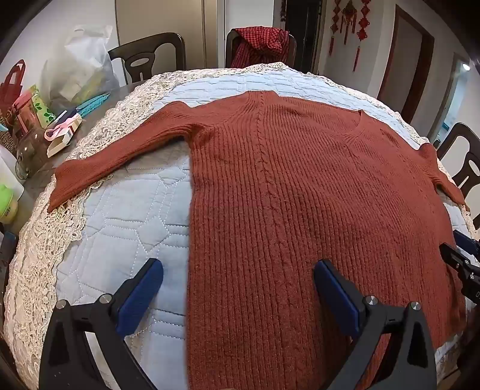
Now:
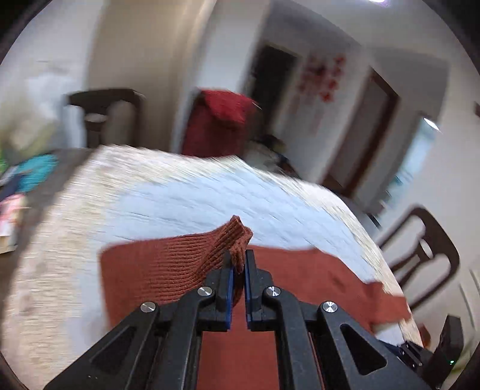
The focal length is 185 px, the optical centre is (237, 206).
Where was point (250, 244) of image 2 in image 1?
[298, 98]
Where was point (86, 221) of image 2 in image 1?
[145, 101]
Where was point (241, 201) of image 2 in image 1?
[286, 82]
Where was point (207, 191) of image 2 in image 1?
[254, 77]
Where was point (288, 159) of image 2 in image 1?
hidden
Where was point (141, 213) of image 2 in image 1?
[196, 88]
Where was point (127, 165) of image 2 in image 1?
[178, 76]
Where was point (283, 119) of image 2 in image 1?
[324, 60]
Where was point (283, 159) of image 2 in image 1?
hidden
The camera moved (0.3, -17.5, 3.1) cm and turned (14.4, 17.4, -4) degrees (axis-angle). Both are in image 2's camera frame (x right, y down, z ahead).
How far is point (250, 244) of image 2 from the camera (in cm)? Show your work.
Same point in image 1: (298, 98)
Lens distortion: too large to triangulate
Estimated depth ≈ 31.0 cm
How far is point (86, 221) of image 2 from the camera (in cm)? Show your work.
Same point in image 1: (145, 101)
Lens distortion: too large to triangulate
Estimated depth ≈ 23.4 cm
